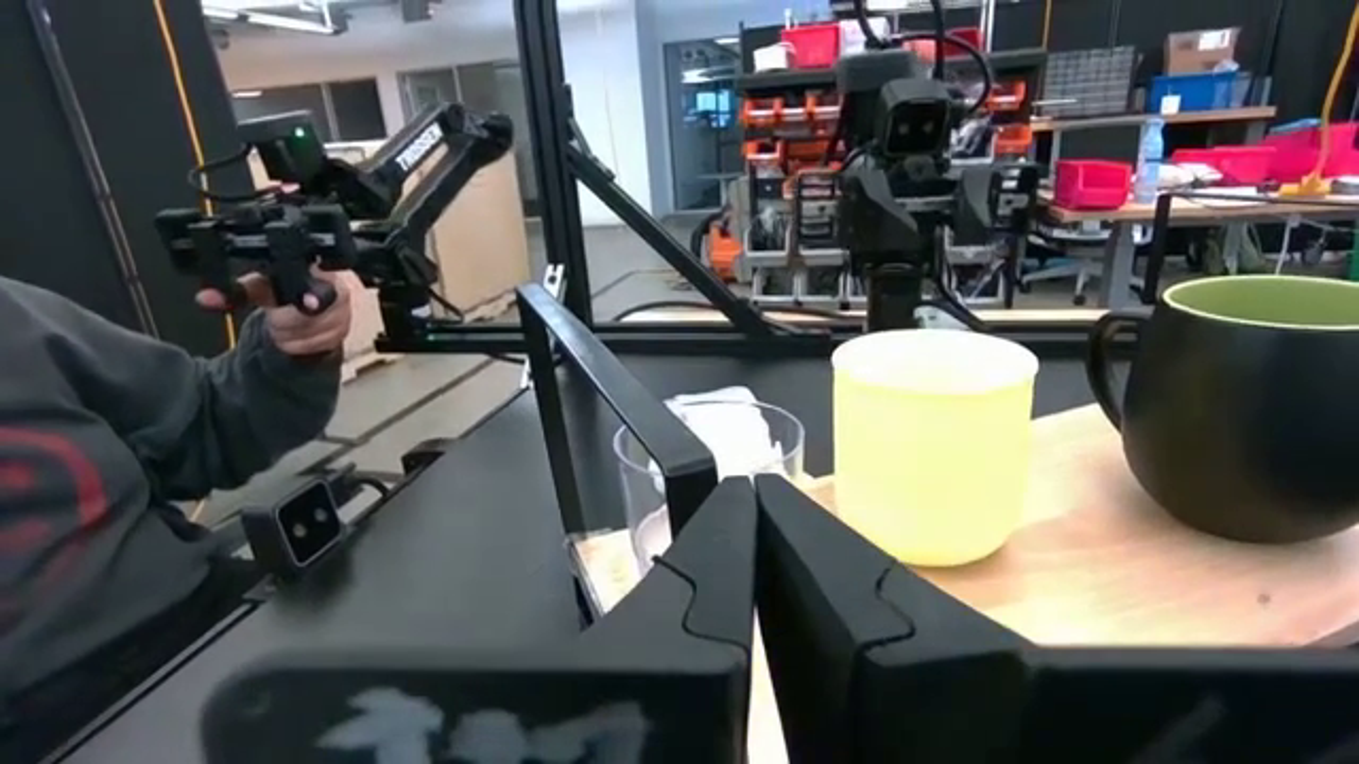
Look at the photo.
To approach the yellow mug at x=931, y=383 from the side away from the green mug at x=1234, y=417, do I come in from the left or right, in the camera view? Left.
If you were moving the handle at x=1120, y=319 instead, would you move it left or right, as the camera sees it, to put it dead centre? Left.
Seen from the camera, does reaching the green mug at x=1234, y=417 from its right put the hand between the yellow mug at x=931, y=383 and the green mug at x=1234, y=417? No.
On which side should I place a label so it stays clear of the handle, right or left? Left.
Suppose the cloth at x=143, y=425 moved straight down the image without any sideways drift. Would it end up in the right half of the frame? No.
